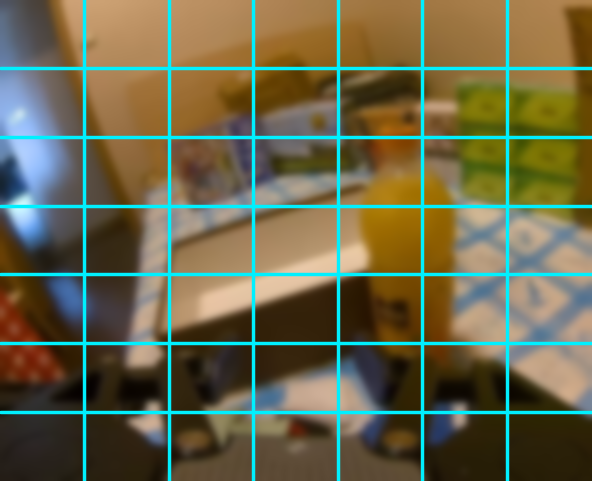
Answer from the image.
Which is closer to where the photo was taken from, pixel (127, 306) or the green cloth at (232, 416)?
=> The green cloth at (232, 416) is the nearer one.
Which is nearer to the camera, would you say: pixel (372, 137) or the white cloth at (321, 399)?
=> The nearer one is the white cloth at (321, 399).
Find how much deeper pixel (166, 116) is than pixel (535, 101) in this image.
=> Pixel (166, 116) is 1.121 metres farther back.
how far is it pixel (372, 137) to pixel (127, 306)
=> About 1.538 metres, straight-line.
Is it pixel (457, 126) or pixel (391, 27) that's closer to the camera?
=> Pixel (457, 126) is the nearer one.
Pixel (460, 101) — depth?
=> Pixel (460, 101) sits about 0.625 metres away.
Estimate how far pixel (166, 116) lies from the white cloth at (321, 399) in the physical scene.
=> That's roughly 1.638 metres.
